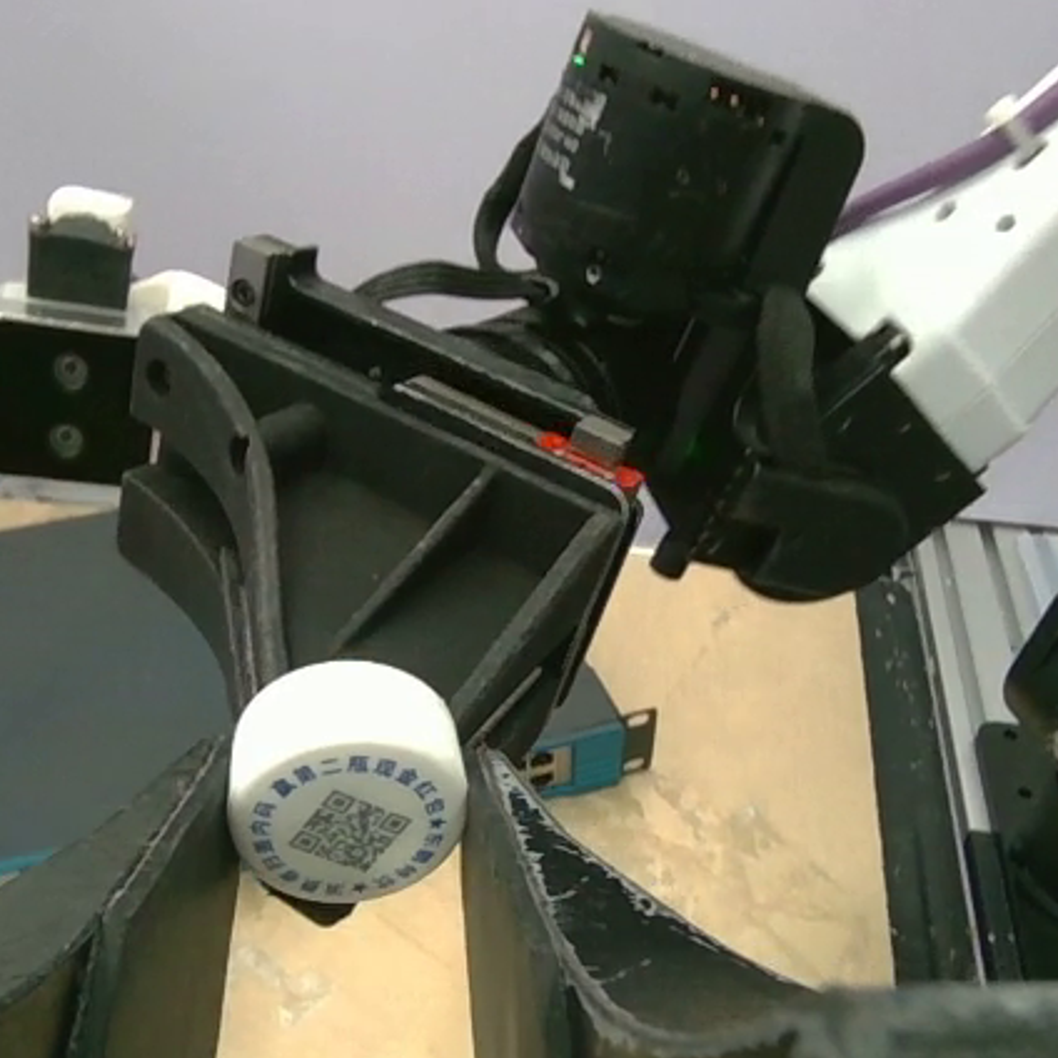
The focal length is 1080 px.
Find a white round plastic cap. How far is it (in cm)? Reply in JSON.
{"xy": [343, 747], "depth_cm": 12.4}
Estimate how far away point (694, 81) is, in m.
0.225
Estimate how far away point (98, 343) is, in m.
0.244
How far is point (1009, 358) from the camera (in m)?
0.271
